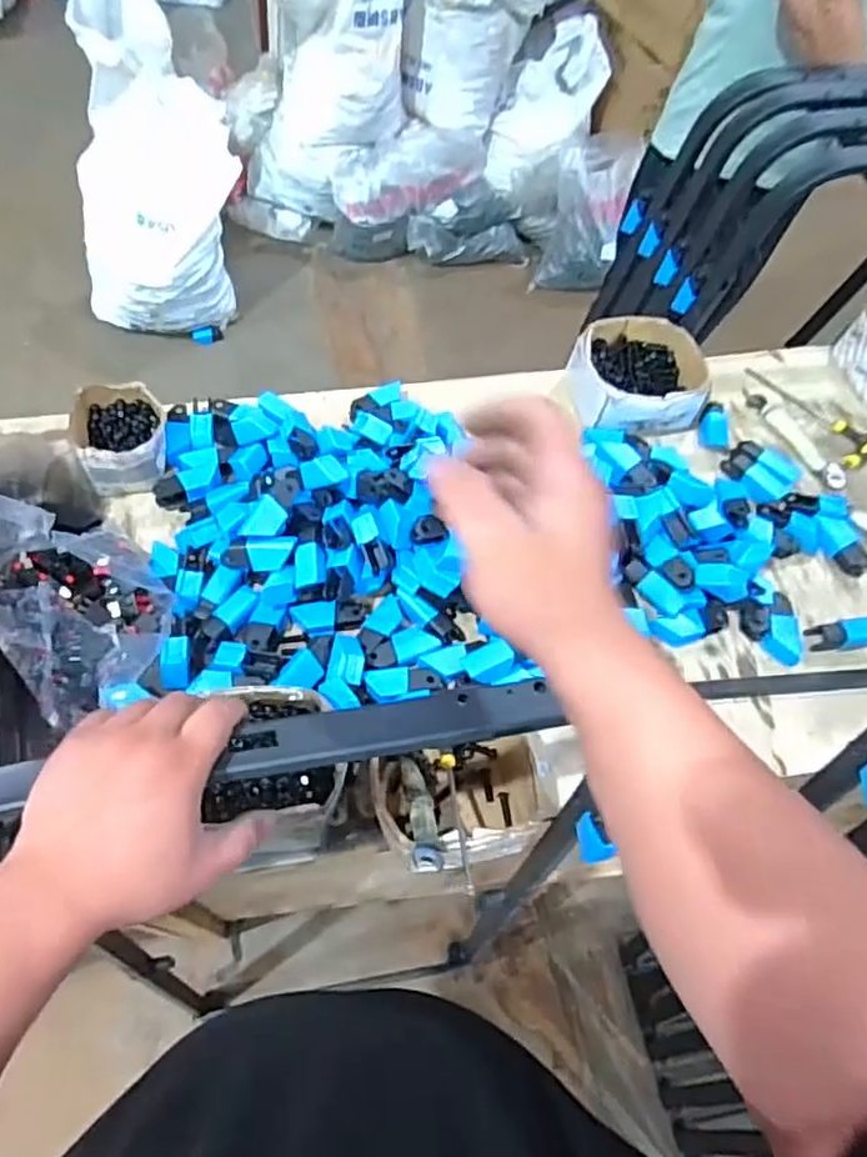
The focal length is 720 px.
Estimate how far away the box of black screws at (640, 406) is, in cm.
99.2
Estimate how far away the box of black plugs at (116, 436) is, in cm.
90.0
